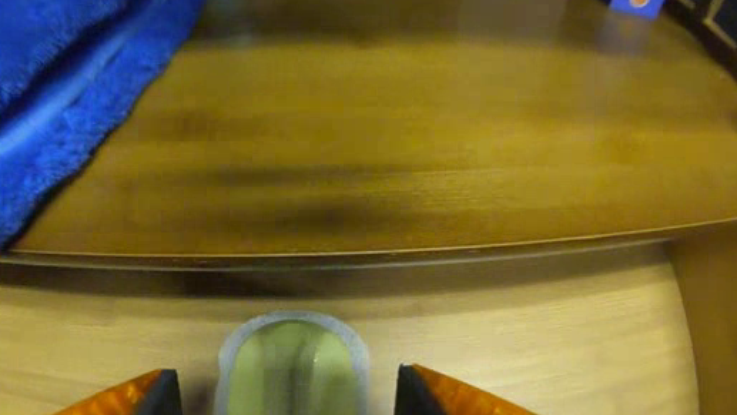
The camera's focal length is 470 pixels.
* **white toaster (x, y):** No white toaster visible
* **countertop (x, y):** 389,120
